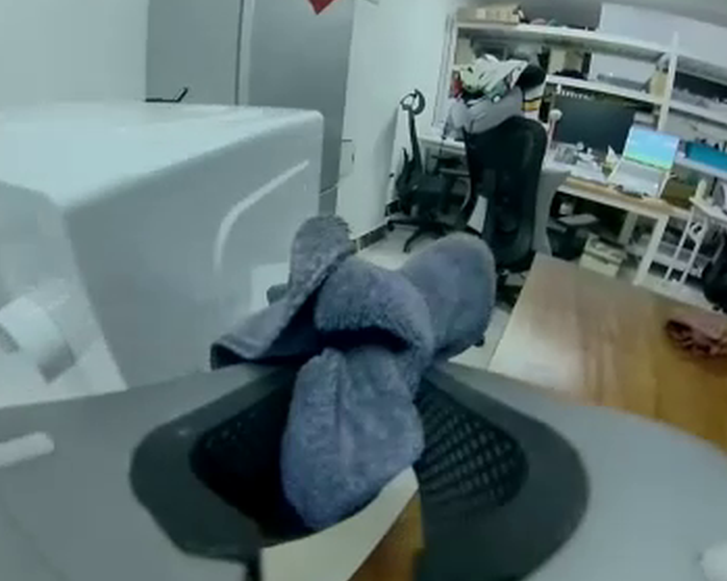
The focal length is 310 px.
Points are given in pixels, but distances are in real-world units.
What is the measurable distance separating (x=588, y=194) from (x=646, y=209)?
14.15 inches

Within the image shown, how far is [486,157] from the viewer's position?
123.5cm

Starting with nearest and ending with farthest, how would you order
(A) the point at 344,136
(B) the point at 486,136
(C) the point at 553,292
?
(C) the point at 553,292
(B) the point at 486,136
(A) the point at 344,136

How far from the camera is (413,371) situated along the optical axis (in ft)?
0.32

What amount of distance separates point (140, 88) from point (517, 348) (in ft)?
4.63

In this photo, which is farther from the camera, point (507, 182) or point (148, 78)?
point (507, 182)

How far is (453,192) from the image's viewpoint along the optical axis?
194.8cm

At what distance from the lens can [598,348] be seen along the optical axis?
453 millimetres

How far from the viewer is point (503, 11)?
1859mm

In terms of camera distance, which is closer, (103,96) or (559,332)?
(559,332)

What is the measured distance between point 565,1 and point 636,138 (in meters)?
2.03

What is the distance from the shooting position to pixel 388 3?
131.6 centimetres

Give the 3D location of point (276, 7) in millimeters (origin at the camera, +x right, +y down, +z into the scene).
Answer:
(-233, -695, 566)

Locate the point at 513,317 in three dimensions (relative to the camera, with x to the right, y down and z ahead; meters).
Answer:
(0.254, 0.055, 0.520)

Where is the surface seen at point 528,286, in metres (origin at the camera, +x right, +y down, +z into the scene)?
(0.331, 0.003, 0.602)

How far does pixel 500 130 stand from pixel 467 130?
16.9 centimetres

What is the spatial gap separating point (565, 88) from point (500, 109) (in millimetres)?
1851

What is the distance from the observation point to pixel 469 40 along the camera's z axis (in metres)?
2.25

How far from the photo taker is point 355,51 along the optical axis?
1331mm

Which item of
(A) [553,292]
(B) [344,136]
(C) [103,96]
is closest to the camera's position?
(A) [553,292]

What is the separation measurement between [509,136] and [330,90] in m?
0.72

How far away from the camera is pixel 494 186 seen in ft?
4.14

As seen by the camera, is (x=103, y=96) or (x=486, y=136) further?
(x=486, y=136)
